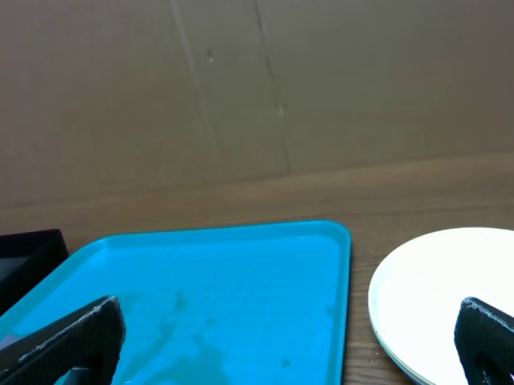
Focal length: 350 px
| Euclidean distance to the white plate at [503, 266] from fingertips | 308 millimetres. |
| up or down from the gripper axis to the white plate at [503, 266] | Down. |
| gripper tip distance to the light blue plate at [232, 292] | 308 millimetres. |
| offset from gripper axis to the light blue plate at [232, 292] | 63 millimetres left, 192 millimetres down. |
